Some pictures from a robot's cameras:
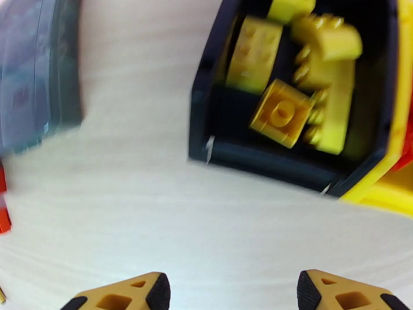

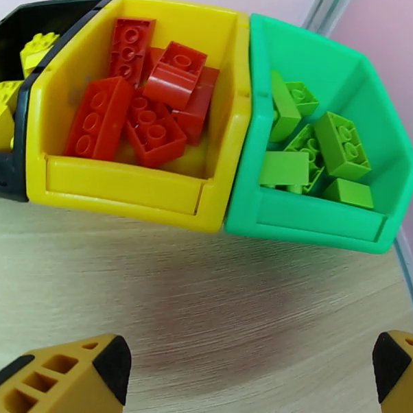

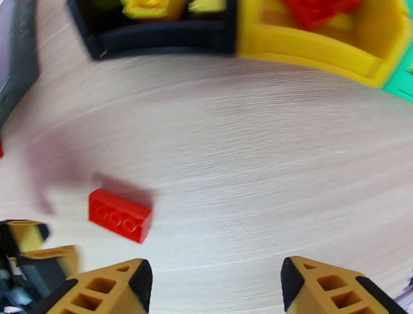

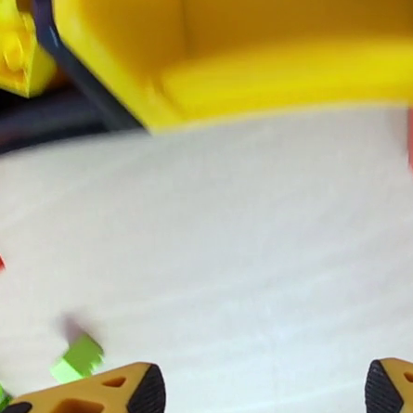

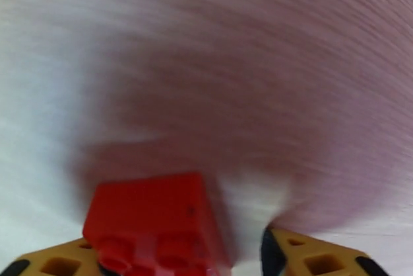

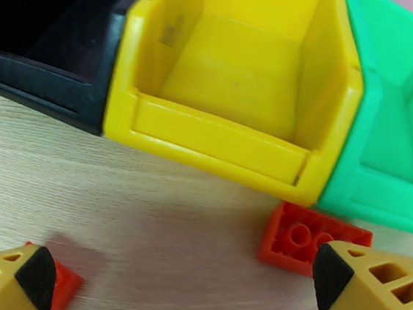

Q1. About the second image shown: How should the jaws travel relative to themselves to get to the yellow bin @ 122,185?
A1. The yellow bin @ 122,185 is 67 mm to the left, 33 mm up and 74 mm forward.

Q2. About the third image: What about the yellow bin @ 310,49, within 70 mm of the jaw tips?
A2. no

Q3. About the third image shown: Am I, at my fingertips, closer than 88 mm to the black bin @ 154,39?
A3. no

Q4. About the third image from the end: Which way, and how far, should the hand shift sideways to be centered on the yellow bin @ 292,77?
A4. 9 mm to the right.

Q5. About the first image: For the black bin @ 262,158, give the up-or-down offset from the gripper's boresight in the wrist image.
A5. A correction of 15 mm up.

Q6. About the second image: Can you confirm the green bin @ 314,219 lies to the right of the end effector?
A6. yes

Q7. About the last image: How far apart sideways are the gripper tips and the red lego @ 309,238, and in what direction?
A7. For the red lego @ 309,238: 66 mm to the right.

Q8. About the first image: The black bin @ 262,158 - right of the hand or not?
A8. yes

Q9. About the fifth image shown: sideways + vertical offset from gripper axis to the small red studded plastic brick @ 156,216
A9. Just 10 mm to the left and 32 mm up.

